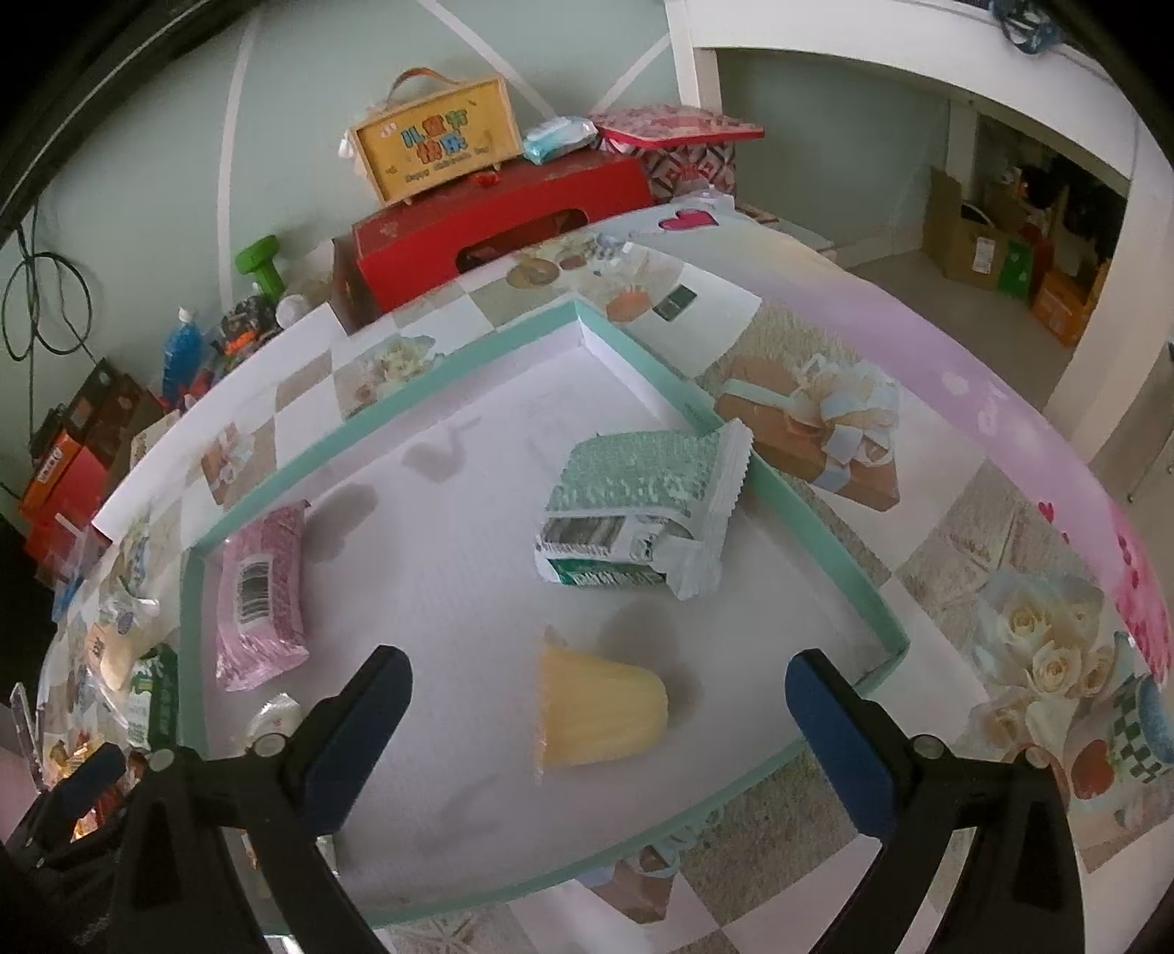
Hey, how wide's the green packet at column 642, row 505?
[a] 0.04 meters [b] 0.06 meters
Answer: [b] 0.06 meters
Now find how far the green packet at column 642, row 505 is from the pink packet at column 258, row 610.
[a] 0.11 meters [b] 0.17 meters
Answer: [b] 0.17 meters
